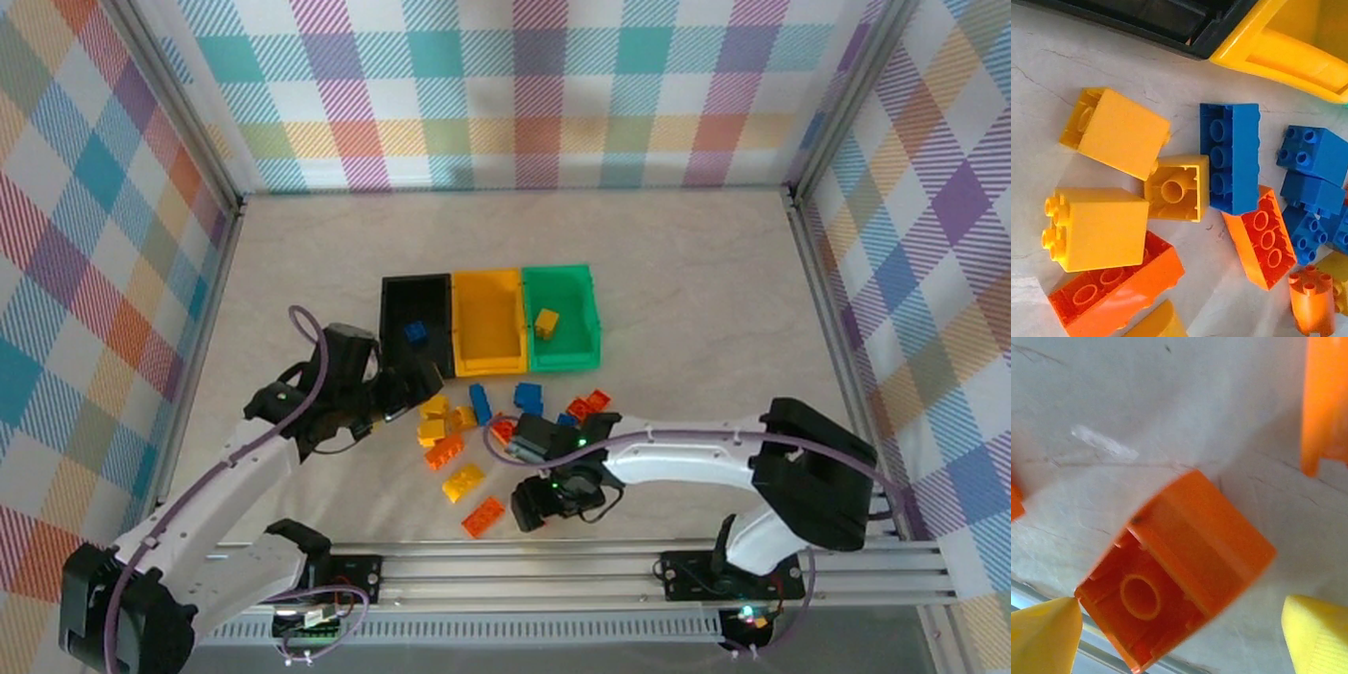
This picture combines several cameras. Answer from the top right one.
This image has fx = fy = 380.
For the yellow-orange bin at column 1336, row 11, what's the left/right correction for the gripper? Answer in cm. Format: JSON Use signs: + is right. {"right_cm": 11.3}
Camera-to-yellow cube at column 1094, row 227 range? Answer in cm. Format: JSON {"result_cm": 16.9}
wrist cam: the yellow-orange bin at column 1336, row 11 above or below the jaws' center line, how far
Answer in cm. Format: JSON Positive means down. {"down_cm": -3.6}
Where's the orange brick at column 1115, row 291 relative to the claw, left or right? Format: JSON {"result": "left"}
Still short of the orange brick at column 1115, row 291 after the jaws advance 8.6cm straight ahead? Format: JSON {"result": false}
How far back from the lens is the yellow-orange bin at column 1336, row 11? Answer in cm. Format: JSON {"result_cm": 26.6}
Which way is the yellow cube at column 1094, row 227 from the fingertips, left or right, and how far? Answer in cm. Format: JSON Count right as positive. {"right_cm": -3.8}
